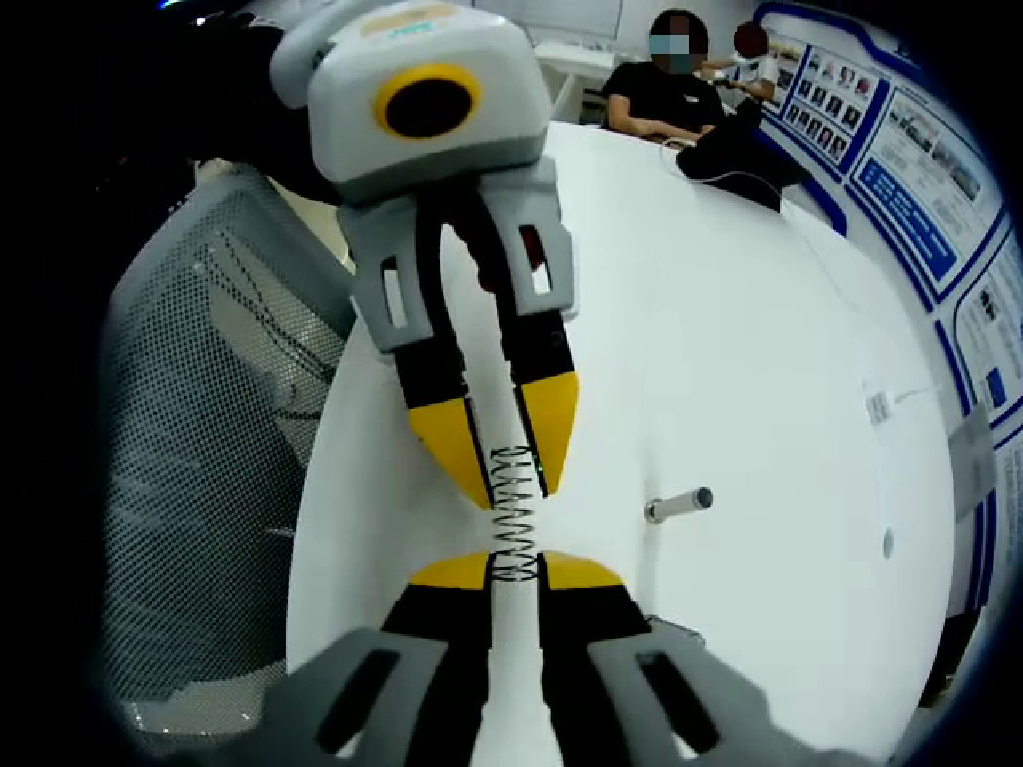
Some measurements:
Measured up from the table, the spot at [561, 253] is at 12.4 centimeters.
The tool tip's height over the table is 6.3 centimeters.
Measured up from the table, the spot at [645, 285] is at 0.0 centimeters.
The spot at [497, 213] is 13.1 centimeters above the table.
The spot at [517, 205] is 13.3 centimeters above the table.
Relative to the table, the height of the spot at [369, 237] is 12.9 centimeters.
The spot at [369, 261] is 12.3 centimeters above the table.
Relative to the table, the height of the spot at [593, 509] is 0.0 centimeters.
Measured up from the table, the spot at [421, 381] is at 10.0 centimeters.
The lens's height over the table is 20.2 centimeters.
